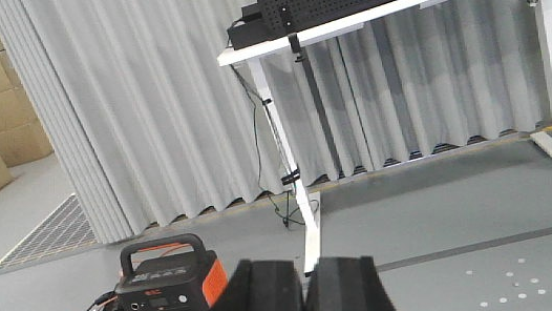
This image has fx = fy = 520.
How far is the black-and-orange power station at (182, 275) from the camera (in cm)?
162.8
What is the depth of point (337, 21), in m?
1.60
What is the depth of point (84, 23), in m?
2.35
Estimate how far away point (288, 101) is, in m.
2.42
